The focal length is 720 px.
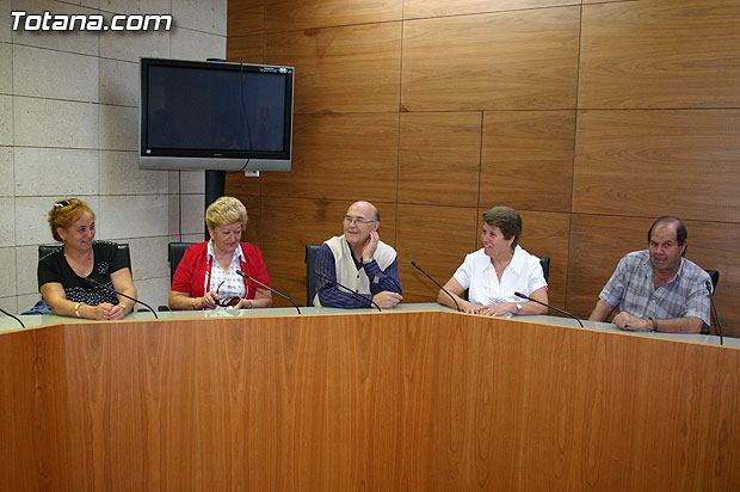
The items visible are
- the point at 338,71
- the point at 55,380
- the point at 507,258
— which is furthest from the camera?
the point at 338,71

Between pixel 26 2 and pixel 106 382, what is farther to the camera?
pixel 26 2

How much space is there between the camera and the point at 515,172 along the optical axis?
4281 mm

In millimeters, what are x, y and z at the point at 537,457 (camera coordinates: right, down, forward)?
(601, 760, 2564)

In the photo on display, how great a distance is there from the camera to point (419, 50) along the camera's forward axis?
4.57 metres

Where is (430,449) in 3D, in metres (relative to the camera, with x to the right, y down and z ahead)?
(0.23, 0.79, 2.76)

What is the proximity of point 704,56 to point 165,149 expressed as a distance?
3.15 meters

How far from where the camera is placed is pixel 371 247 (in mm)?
3373

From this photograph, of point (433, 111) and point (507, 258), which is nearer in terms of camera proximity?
point (507, 258)

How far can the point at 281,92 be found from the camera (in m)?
4.76

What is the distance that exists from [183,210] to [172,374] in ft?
9.94

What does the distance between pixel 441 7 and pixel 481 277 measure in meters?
1.99

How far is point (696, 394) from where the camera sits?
2.33 m

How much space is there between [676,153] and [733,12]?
73 centimetres

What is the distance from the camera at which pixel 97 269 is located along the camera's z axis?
10.4 feet

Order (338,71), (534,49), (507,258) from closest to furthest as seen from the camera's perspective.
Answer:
(507,258) → (534,49) → (338,71)

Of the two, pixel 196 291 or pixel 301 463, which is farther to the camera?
pixel 196 291

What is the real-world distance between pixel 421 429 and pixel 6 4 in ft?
11.2

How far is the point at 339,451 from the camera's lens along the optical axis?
264cm

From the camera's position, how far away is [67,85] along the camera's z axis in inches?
178

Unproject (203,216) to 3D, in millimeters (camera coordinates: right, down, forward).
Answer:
(-1264, -222, 5430)

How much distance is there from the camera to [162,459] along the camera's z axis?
2434mm

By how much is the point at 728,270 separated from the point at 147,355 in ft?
9.54
